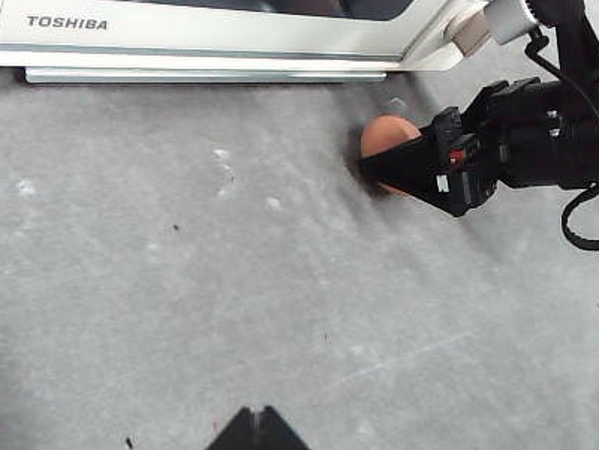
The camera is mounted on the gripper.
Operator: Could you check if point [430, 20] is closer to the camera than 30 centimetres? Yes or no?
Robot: no
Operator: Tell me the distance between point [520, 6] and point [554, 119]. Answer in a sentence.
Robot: That's roughly 6.4 centimetres.
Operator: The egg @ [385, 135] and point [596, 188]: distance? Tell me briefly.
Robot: About 13.3 centimetres, straight-line.
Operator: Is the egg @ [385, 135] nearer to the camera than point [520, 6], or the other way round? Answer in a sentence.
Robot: That's point [520, 6].
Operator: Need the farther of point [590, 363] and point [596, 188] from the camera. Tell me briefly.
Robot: Point [590, 363], by depth.
